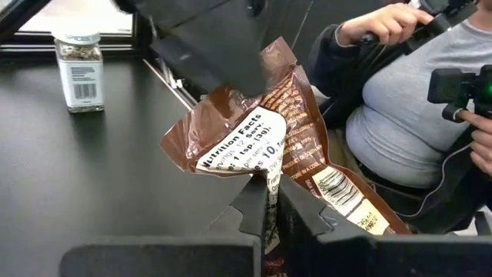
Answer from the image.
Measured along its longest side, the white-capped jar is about 10 centimeters.
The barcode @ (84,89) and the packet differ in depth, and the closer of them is the packet.
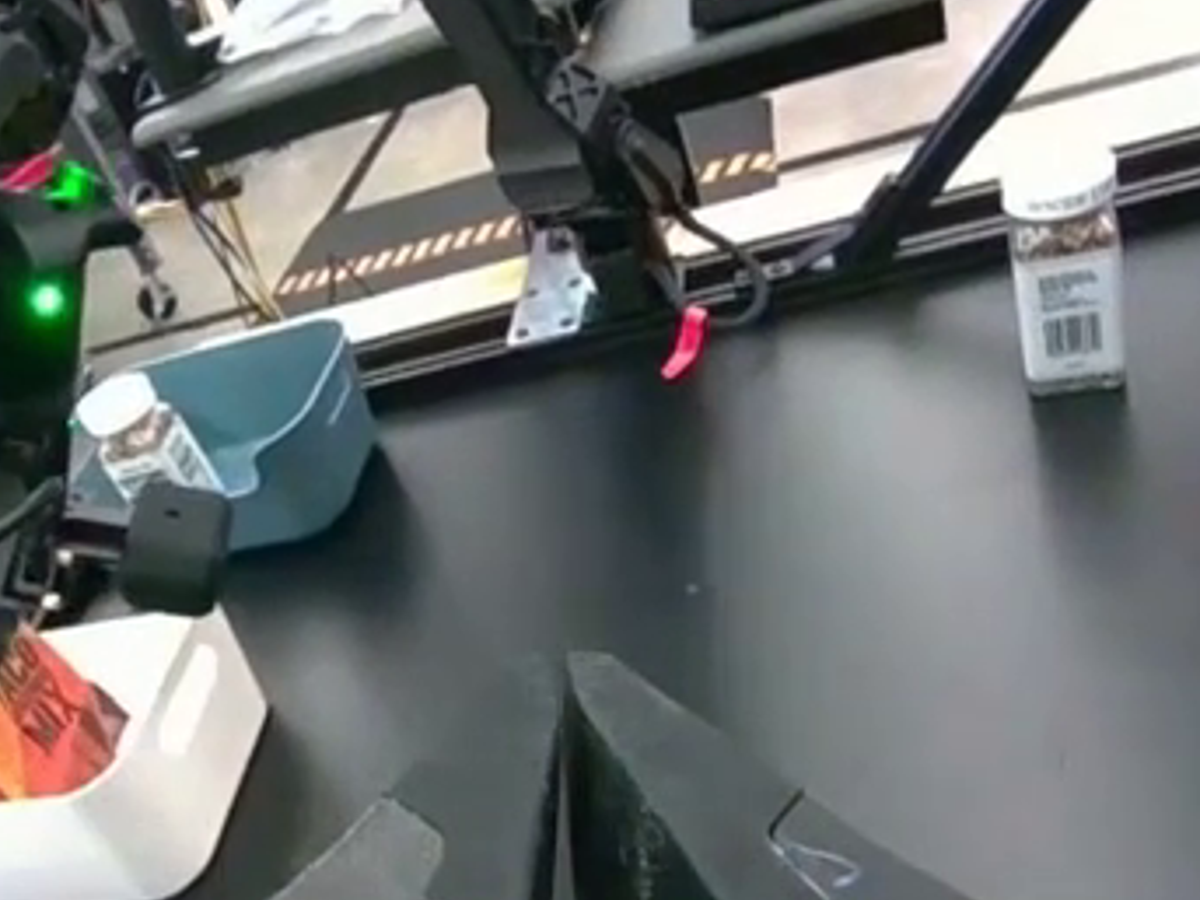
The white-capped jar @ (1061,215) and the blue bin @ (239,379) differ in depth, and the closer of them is the white-capped jar.
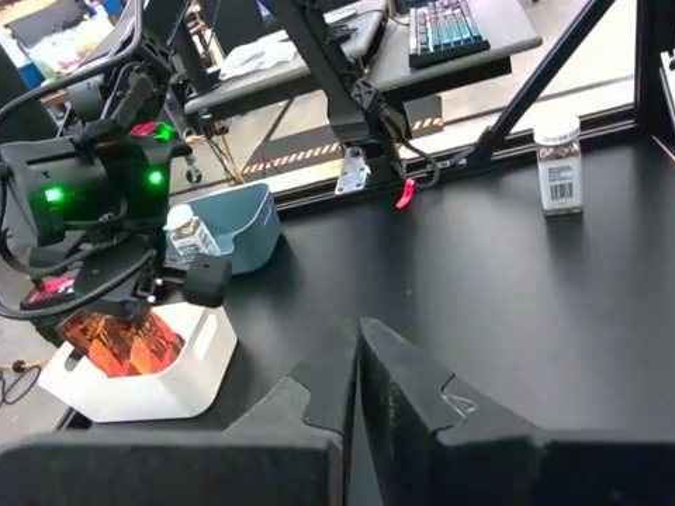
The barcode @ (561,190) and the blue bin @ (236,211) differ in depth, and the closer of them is the barcode.
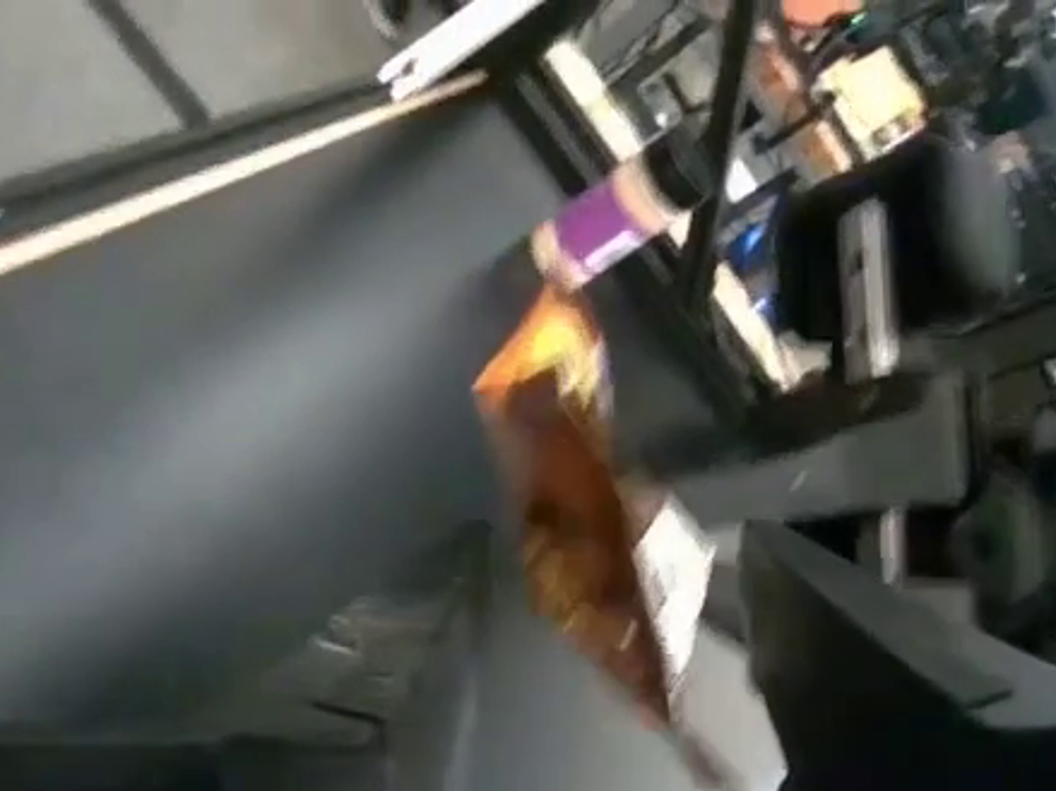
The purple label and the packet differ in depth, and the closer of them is the packet.
